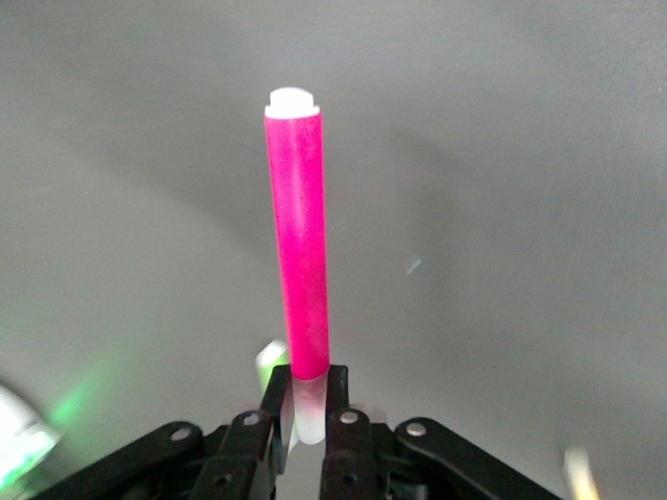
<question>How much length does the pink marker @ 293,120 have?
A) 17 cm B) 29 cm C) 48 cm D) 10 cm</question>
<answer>A)</answer>
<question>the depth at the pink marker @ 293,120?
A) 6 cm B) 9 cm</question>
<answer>B)</answer>
